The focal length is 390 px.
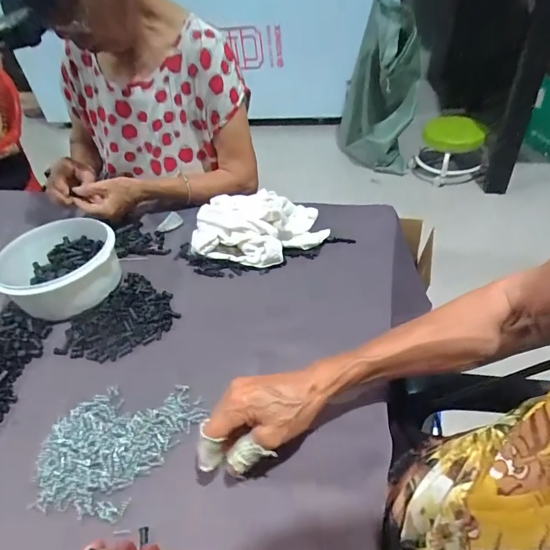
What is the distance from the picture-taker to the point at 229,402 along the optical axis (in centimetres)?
33.5

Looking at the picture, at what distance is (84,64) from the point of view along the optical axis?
72.6 cm

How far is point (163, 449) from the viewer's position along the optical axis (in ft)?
1.295

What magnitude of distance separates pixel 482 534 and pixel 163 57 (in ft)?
2.511

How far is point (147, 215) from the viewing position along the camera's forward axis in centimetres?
73.3

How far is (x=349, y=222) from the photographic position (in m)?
0.652

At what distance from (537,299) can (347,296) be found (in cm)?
26.4

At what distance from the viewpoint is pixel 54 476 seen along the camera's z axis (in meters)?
0.379

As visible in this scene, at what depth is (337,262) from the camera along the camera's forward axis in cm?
60.4

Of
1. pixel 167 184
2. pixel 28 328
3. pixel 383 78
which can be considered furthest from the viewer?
pixel 383 78

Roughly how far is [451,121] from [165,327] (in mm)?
1653

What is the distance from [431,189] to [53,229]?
1477 mm

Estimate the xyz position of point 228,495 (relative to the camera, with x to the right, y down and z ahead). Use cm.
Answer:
(-4.3, 20.3, 36.0)

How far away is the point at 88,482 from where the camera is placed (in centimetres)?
37.3

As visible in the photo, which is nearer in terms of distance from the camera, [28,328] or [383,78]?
[28,328]

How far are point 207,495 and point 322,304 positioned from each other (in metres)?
0.289

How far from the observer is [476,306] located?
1.204 ft

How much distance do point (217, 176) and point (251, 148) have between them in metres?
0.083

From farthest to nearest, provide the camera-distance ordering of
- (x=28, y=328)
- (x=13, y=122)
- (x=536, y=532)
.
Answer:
(x=13, y=122) → (x=28, y=328) → (x=536, y=532)

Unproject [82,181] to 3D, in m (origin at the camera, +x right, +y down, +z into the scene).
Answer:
(-0.348, -0.168, 0.706)

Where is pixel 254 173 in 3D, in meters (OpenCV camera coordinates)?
(-0.039, -0.196, 0.754)

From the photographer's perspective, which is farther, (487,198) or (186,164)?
(487,198)
